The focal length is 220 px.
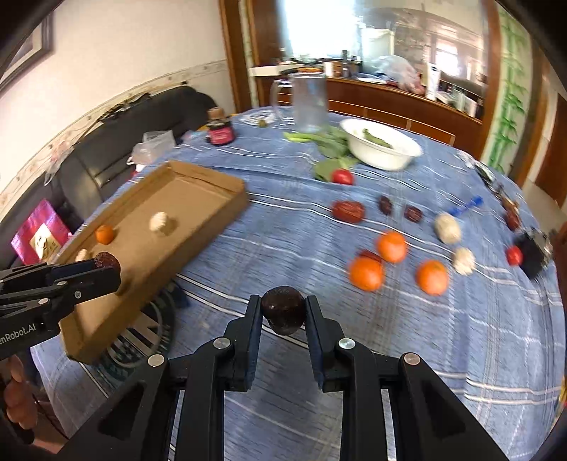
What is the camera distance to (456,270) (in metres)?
0.195

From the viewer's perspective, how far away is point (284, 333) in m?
0.120

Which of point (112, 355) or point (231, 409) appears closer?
point (231, 409)

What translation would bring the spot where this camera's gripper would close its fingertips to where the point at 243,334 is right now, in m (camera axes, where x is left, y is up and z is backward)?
(0.016, 0.000, 0.046)

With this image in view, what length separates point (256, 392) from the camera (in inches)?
5.73

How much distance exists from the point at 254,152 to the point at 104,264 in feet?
1.156

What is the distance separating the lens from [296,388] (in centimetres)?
14.7

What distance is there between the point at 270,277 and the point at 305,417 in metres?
0.137

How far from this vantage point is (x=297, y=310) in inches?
4.30

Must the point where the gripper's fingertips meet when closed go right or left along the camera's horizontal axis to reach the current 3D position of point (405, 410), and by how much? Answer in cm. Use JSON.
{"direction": "right", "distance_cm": 3.8}

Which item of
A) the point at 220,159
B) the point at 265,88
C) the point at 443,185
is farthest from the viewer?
the point at 265,88

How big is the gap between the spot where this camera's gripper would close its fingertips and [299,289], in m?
0.078

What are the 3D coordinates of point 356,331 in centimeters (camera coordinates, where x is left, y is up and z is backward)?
(-6.8, -7.7, -17.4)

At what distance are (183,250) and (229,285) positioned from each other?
0.209 ft

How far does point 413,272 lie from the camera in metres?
0.206

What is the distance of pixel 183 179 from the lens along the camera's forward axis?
0.363 meters

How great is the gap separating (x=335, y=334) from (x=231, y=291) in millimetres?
147

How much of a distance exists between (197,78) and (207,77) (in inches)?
3.41

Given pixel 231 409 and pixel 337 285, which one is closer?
pixel 231 409

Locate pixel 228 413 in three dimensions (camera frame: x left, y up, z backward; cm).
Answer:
(4.2, -13.6, -13.3)

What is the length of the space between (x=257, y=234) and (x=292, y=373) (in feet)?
0.517

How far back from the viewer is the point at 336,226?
257 millimetres

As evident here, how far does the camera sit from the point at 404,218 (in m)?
0.259

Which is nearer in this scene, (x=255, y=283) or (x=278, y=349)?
(x=278, y=349)

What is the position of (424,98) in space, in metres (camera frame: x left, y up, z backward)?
(-0.561, 0.572, -0.563)

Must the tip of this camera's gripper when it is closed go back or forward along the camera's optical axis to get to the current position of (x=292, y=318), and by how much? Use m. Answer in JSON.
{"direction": "back", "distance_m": 0.020}

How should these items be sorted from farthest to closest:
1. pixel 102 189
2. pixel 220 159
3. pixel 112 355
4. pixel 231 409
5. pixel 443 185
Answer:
pixel 102 189
pixel 220 159
pixel 443 185
pixel 112 355
pixel 231 409
